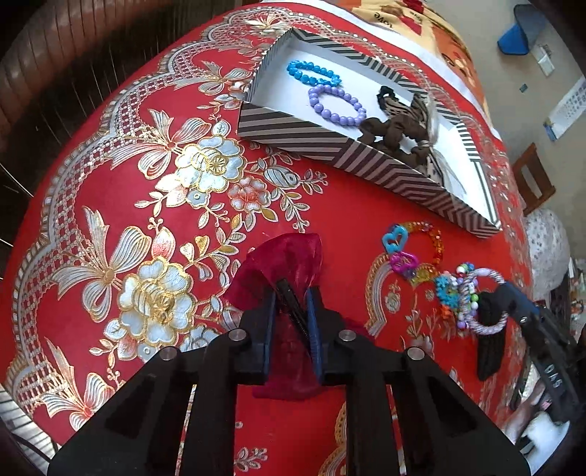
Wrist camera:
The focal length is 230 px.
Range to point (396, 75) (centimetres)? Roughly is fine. Depth: 25 cm.
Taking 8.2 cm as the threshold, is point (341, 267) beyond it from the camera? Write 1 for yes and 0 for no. 1
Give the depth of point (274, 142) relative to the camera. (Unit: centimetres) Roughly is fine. 16 cm from the camera.
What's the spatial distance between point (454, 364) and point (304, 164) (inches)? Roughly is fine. My estimate is 10 in.
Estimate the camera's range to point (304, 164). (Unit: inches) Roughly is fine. About 7 in from the camera.
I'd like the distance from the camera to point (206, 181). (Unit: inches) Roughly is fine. About 6 in.
